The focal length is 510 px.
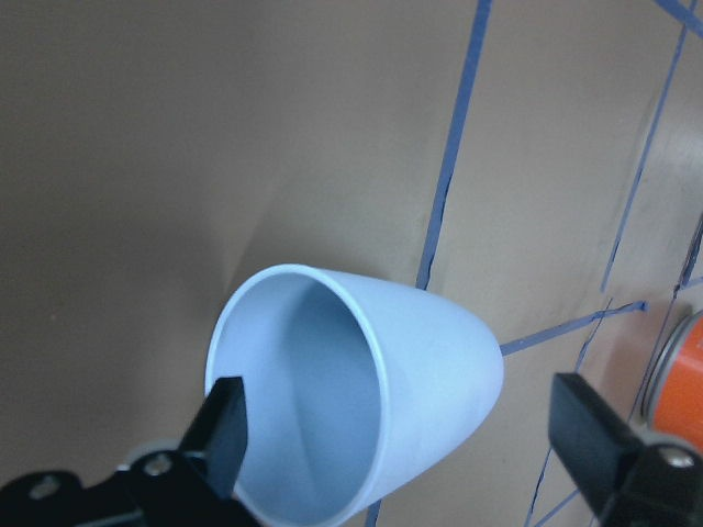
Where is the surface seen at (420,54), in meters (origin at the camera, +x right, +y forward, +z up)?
(0.026, 0.210, 0.086)

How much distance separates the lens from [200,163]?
0.516 ft

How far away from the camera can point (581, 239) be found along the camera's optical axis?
367 millimetres

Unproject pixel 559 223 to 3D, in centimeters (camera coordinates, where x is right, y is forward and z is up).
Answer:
(13.5, 33.6, 2.6)

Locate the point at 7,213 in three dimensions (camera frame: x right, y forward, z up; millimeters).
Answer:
(-87, 127, 12)

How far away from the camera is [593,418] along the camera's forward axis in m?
0.116

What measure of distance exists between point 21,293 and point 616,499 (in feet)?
0.481

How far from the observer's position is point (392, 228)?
228mm

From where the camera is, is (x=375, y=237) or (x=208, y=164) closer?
(x=208, y=164)

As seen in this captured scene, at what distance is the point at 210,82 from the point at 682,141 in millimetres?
454

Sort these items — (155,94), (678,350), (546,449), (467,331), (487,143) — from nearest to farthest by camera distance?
(155,94) → (467,331) → (487,143) → (546,449) → (678,350)

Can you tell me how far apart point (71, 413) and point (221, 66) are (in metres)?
0.114

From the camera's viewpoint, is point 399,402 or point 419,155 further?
point 419,155

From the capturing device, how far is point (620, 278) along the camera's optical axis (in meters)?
0.441

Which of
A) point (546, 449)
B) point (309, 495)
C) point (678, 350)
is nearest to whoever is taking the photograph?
point (309, 495)

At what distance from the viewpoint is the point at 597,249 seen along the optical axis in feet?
1.282

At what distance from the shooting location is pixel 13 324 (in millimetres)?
135

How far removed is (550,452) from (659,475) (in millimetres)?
382

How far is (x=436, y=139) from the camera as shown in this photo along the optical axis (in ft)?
0.758

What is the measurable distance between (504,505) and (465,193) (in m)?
0.277

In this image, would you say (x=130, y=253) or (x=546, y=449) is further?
(x=546, y=449)

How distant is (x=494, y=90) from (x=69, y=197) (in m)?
0.197

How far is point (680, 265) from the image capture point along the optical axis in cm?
55.5
